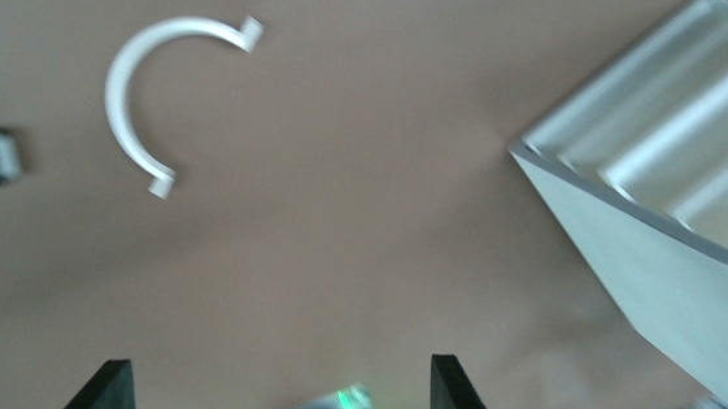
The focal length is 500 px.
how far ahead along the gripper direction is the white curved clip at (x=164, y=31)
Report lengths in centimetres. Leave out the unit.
31.6
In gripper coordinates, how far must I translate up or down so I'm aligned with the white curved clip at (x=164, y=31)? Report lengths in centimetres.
17.0 up
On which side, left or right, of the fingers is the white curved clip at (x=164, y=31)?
left
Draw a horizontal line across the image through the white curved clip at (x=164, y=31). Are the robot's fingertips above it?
no
